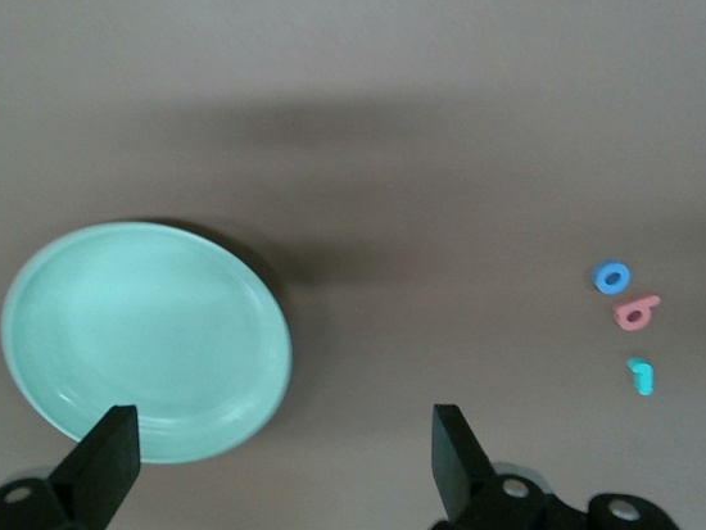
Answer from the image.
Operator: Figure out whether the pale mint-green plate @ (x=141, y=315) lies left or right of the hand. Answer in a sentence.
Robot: To bring the tool in line with the pale mint-green plate @ (x=141, y=315), nudge it left.
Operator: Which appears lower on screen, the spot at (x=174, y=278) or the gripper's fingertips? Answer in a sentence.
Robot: The gripper's fingertips are lower in the 2D image.
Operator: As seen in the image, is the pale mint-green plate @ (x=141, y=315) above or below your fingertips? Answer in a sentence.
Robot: The pale mint-green plate @ (x=141, y=315) appears above the fingertips in the image.
